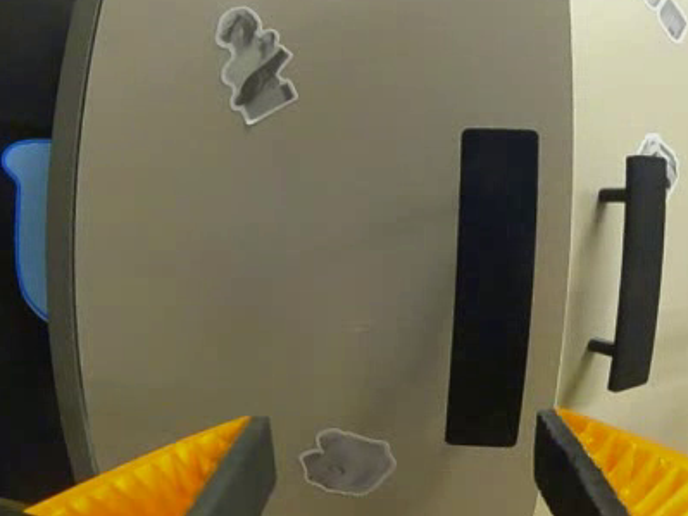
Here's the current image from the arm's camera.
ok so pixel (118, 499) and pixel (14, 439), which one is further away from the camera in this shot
Pixel (14, 439)
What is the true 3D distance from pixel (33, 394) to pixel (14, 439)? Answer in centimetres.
11.1cm
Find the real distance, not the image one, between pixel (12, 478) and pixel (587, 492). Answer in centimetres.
97.6cm
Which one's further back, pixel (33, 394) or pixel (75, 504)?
Pixel (33, 394)
